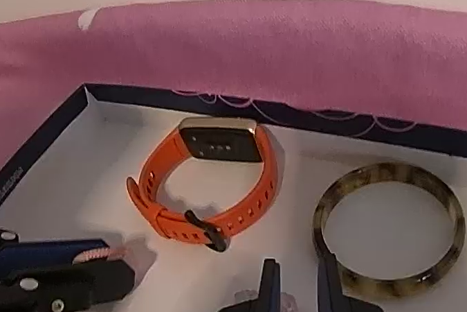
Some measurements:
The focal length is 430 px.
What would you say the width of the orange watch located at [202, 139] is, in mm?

Somewhere near 67 mm.

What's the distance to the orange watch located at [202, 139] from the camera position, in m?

The orange watch located at [202, 139] sits about 0.205 m away.

